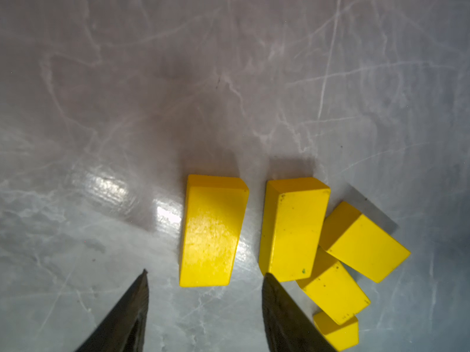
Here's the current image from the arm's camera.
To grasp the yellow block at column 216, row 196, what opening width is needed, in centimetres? That'd be about 2.9 centimetres.
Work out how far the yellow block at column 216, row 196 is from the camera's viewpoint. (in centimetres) Depth: 9.4 centimetres.
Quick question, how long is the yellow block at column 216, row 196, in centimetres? It comes to about 6.0 centimetres.
